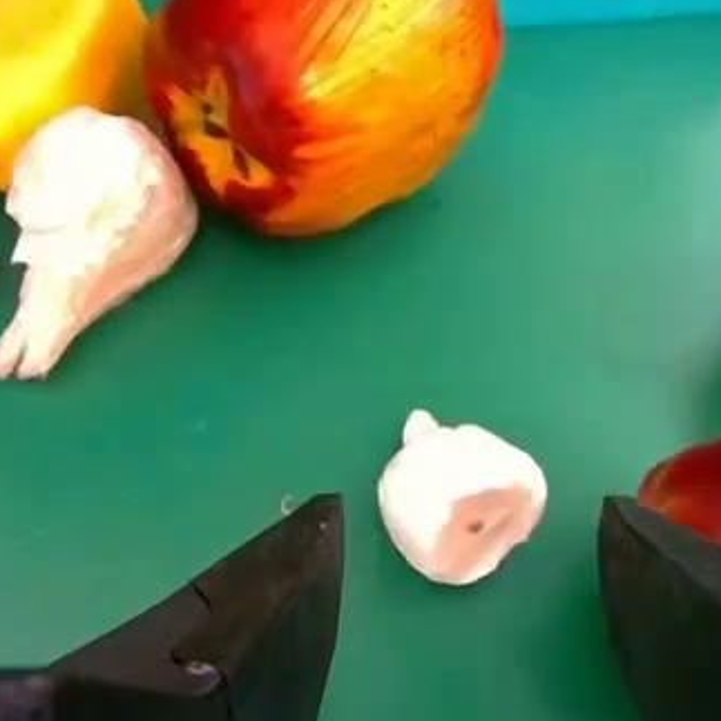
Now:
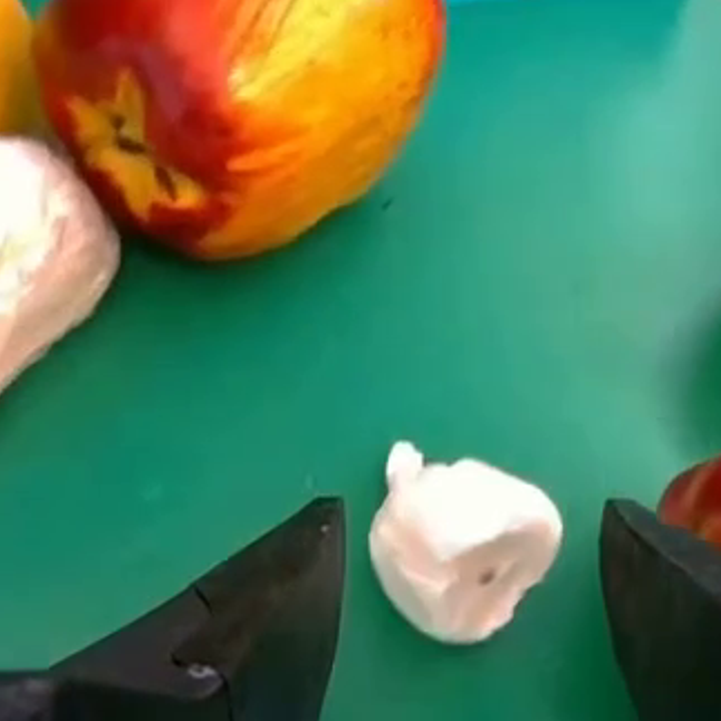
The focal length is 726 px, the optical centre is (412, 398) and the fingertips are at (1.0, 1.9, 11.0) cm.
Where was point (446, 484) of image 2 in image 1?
[449, 443]
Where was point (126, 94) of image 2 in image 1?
[215, 87]
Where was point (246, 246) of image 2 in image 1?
[306, 225]
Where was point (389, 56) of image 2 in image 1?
[445, 70]
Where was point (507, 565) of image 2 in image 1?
[495, 519]
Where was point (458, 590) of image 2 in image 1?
[448, 534]
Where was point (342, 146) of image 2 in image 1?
[398, 144]
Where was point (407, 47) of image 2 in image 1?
[462, 63]
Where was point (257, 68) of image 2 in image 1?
[327, 72]
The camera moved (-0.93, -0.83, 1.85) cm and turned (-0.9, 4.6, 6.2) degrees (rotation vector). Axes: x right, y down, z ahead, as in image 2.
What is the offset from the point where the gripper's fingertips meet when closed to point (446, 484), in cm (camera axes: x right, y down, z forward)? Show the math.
Same point in image 1: (449, 443)
Lens distortion: small
Without the rotation = (449, 443) rotated by (0.9, -4.6, -6.2) degrees = (395, 430)
Disparity in y = 430 - 484 = -54 px
Pixels from centre = 430 - 398 = 32 px
Depth = (focal length × move down - pixels from centre × move ahead) / disparity = (726 × (-0.83) - 32 × 1.85) / (-54) = (-602.58 - 59.2) / (-54) = -661.78 / (-54) = 12.3 cm
Right of the camera = (x - centre x) × depth / focal length = (446 - 412) × 12.3 / 726 = 0.6 cm
Down from the camera = (y - centre y) × depth / focal length = (484 - 398) × 12.3 / 726 = 1.5 cm
Offset = (right, down, depth) - fingertips = (0.6, 1.5, 12.3) - (1.0, 1.9, 11.0) = (-0.4, -0.4, 1.3) cm
If I closed now, would that point be between the fingertips? maybe
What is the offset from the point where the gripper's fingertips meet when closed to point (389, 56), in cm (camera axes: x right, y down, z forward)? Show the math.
Same point in image 1: (445, 70)
Lens distortion: small
Without the rotation = (445, 70) rotated by (0.9, -4.6, -6.2) degrees = (350, 57)
Disparity in x = 350 - 389 = -39 px
Pixels from centre = 350 - 412 = -62 px
Depth = (focal length × move right - pixels from centre × move ahead) / disparity = (726 × (-0.93) - (-62) × 1.85) / (-39) = (-675.18 - (-114.7)) / (-39) = -560.48 / (-39) = 14.4 cm
Right of the camera = (x - centre x) × depth / focal length = (389 - 412) × 14.4 / 726 = -0.5 cm
Down from the camera = (y - centre y) × depth / focal length = (56 - 398) × 14.4 / 726 = -6.8 cm
Offset = (right, down, depth) - fingertips = (-0.5, -6.8, 14.4) - (1.0, 1.9, 11.0) = (-1.5, -8.7, 3.4) cm
If I closed now, would that point be between the fingertips? no
